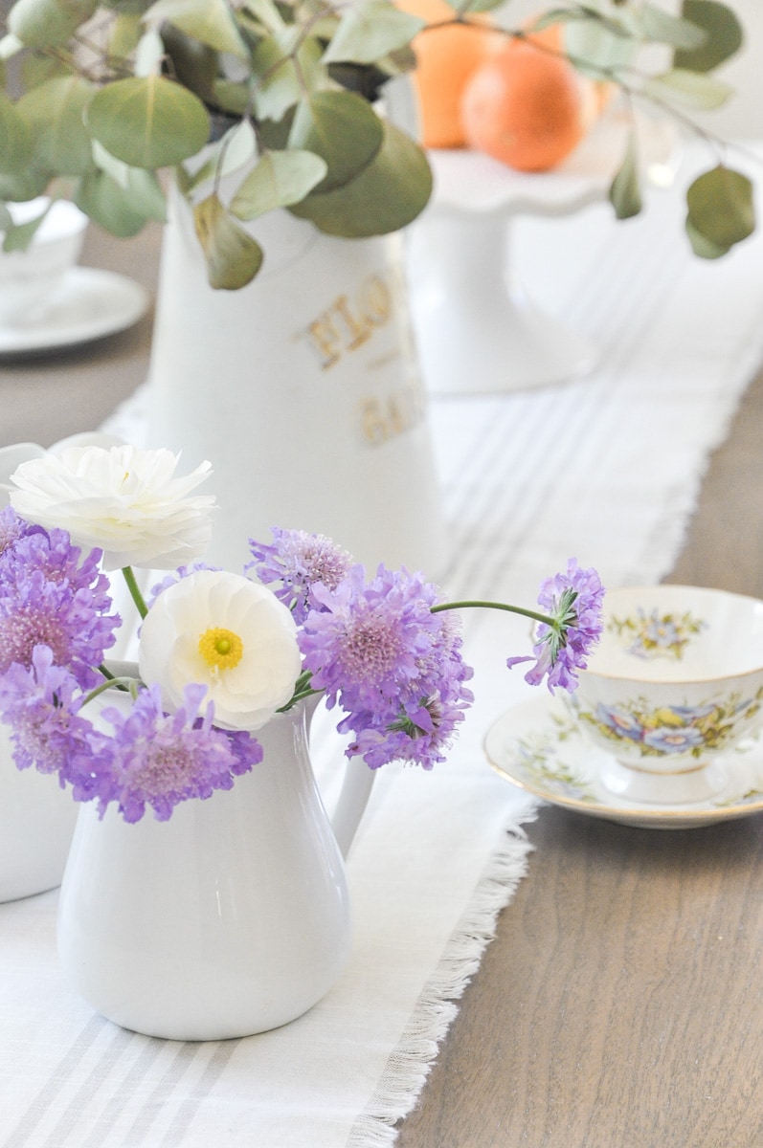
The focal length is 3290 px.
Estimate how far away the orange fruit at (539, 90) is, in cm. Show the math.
Opposite edges: (546, 28), (546, 172)
True size ~ 8.5 cm
Apparent size = 172 - 28 = 144 px
Distance from the camera = focal length * true size / apparent size = 3290 * 8.5 / 144 = 194.2 cm
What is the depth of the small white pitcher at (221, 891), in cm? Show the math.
Opposite edges: (276, 717), (274, 1028)
True size ~ 10.8 cm
Apparent size = sqrt((276 - 274)**2 + (1028 - 717)**2) = 311 px
Distance from the camera = focal length * true size / apparent size = 3290 * 10.8 / 311 = 114.3 cm
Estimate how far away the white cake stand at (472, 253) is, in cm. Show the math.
Opposite edges: (665, 123), (431, 395)
True size ~ 23.6 cm
Apparent size = sqrt((665 - 431)**2 + (395 - 123)**2) = 359 px
Distance from the camera = focal length * true size / apparent size = 3290 * 23.6 / 359 = 216.3 cm
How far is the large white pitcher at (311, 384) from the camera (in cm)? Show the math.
Opposite edges: (172, 190), (435, 578)
True size ~ 20.9 cm
Apparent size = sqrt((435 - 172)**2 + (578 - 190)**2) = 469 px
Distance from the camera = focal length * true size / apparent size = 3290 * 20.9 / 469 = 146.6 cm
